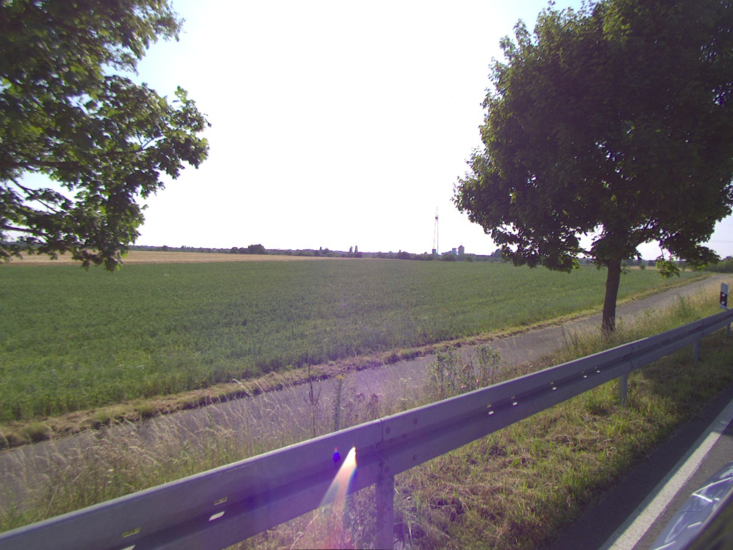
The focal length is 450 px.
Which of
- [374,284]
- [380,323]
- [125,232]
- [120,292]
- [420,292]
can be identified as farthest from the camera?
[374,284]

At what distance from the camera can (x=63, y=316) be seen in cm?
1780

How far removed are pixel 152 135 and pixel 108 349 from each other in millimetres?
11647

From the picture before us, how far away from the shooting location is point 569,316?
81.1ft

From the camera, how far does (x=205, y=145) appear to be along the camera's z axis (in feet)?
13.0

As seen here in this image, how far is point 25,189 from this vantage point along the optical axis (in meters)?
3.37

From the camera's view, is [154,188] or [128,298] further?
[128,298]

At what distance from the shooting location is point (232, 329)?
1715 cm

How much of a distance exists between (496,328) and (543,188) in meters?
9.93

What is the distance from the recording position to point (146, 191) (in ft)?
13.2

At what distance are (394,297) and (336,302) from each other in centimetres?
518

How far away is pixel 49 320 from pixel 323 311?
1127 centimetres

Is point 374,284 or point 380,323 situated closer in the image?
point 380,323

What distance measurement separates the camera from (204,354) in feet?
42.6

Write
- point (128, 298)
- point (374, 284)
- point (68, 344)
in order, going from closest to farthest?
1. point (68, 344)
2. point (128, 298)
3. point (374, 284)

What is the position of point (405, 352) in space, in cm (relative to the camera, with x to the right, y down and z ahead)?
(125, 238, 1475)

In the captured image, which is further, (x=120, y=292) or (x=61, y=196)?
(x=120, y=292)

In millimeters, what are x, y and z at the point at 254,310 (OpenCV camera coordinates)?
(-5454, 1661, 21892)

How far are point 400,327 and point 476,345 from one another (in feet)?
9.56

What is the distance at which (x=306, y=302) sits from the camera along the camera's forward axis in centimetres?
2581

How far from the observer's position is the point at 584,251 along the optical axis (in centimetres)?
1445

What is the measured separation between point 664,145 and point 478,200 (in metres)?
5.73

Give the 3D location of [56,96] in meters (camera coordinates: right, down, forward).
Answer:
(-1.64, -0.91, 2.30)
